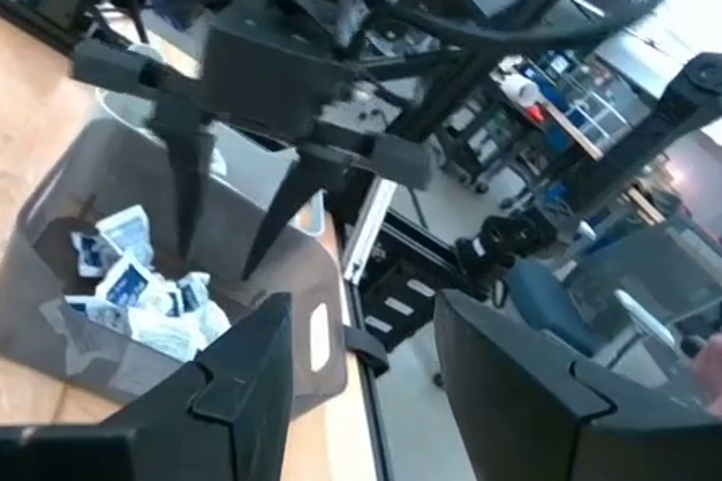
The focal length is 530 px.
The small white packet at pixel (122, 227) is at a depth of 12.8 in.
The dark grey tray at pixel (110, 172) is at a depth of 13.7 in.
Relative to the gripper, the dark grey tray at pixel (110, 172) is on the left.
